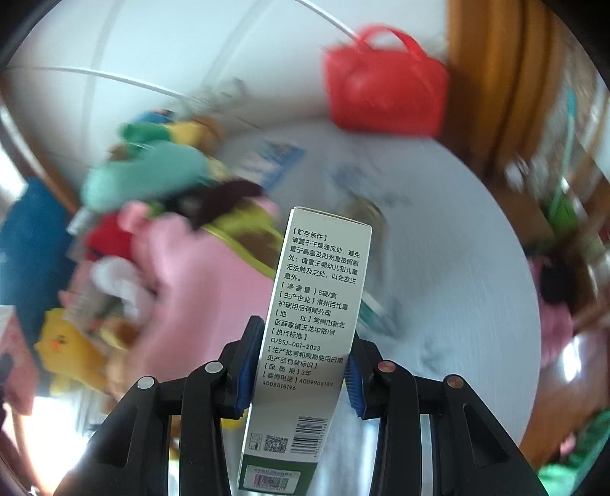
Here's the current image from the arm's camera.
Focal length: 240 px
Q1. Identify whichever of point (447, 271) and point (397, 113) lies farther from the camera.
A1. Point (397, 113).

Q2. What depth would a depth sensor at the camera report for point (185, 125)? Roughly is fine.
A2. Around 0.42 m.

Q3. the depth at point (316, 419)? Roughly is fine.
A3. Around 0.08 m.

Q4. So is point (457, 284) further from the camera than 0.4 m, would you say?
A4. No.

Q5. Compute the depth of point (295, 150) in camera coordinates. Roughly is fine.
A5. Around 0.50 m.

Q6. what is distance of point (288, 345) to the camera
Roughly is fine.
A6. Around 0.09 m.

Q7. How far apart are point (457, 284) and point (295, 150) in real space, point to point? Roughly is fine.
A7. Around 0.44 m.

